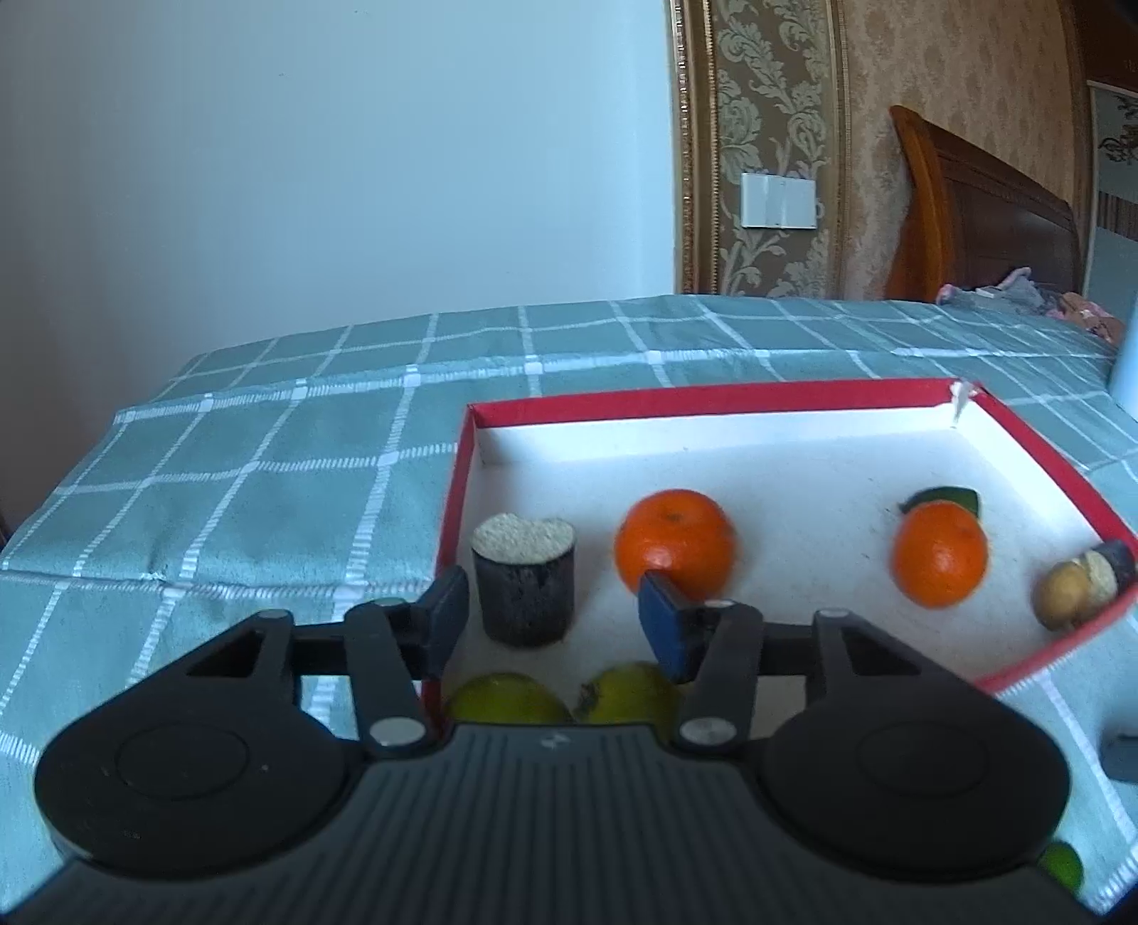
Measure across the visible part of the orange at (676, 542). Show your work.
Physical span ≈ 4.2 cm
Edge pixels: (616, 535), (735, 550)
Span in the image = √((735 - 616)² + (550 - 535)²) = 120 px
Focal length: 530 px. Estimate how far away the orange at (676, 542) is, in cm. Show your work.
Distance = focal length · physical span / span in the image = 530 · 4.2 / 120 = 18.6 cm
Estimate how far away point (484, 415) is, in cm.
26.5
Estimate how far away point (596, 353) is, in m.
0.403
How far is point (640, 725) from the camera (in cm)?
6.2
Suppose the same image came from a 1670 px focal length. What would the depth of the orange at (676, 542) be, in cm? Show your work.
Distance = focal length · physical span / span in the image = 1670 · 4.2 / 120 = 58.5 cm
